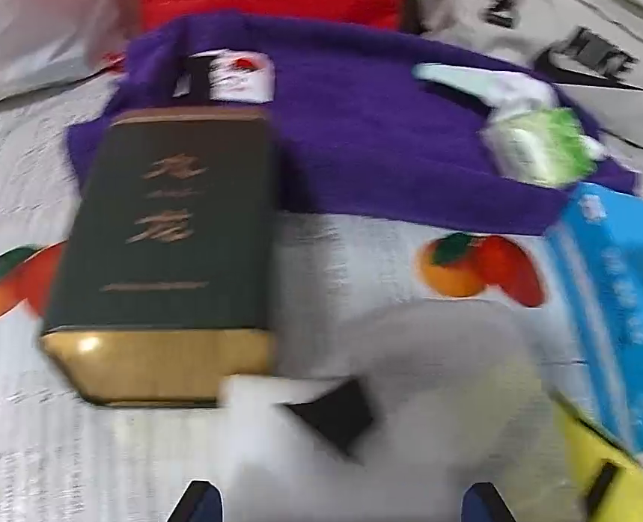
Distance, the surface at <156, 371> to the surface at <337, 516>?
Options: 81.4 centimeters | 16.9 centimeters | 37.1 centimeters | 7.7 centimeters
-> 7.7 centimeters
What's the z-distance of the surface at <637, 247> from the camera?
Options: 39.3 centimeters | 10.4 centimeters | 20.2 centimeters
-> 20.2 centimeters
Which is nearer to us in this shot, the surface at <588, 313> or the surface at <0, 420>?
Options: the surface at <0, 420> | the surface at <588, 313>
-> the surface at <0, 420>
